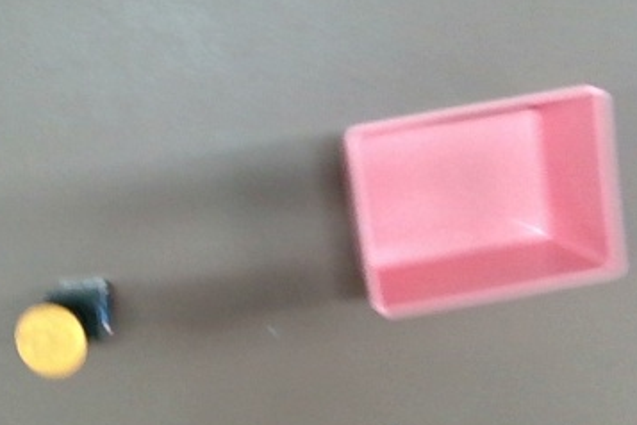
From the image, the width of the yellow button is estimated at 3.8 centimetres.
